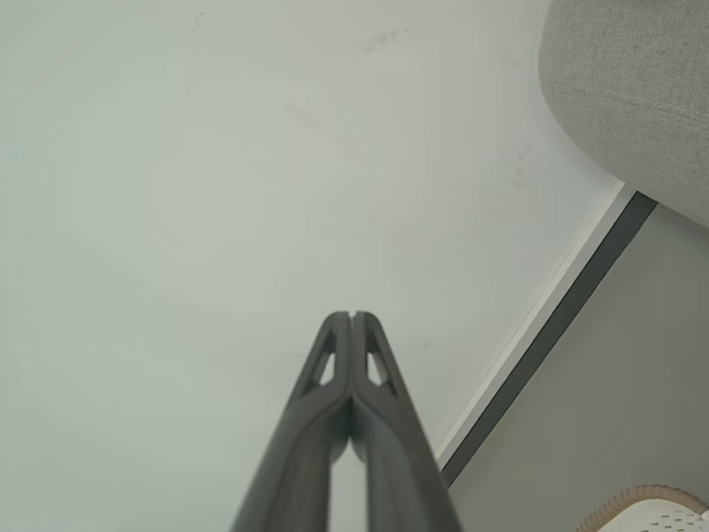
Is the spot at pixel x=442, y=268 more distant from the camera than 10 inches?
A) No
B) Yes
B) Yes
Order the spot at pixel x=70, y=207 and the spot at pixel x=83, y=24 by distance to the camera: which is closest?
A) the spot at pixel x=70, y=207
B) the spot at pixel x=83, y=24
B) the spot at pixel x=83, y=24
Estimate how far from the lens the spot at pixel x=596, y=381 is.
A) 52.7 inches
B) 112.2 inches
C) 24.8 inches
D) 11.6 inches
C) 24.8 inches
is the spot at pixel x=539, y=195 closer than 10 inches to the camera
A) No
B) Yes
A) No
